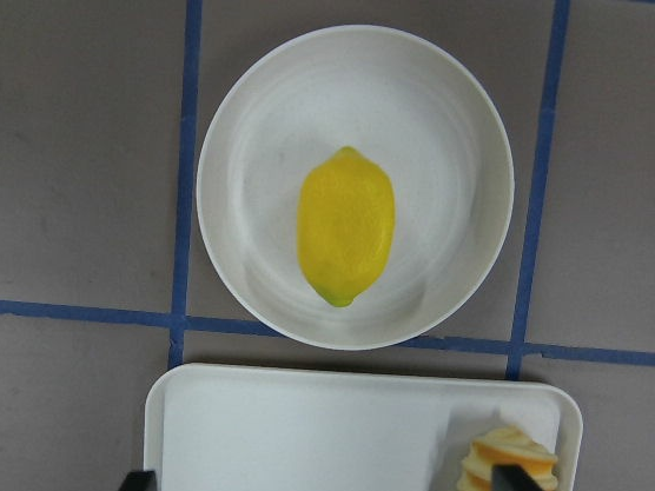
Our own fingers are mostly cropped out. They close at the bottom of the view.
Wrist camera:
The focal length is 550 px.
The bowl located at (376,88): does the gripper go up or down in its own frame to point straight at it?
Move up.
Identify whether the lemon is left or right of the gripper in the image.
I'm going with right.
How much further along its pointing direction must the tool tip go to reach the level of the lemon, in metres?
0.153 m along the approach axis.
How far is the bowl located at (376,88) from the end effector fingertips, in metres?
Around 0.265 m to the bowl located at (376,88).
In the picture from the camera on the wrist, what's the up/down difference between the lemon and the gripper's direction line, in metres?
Jog 0.084 m up.
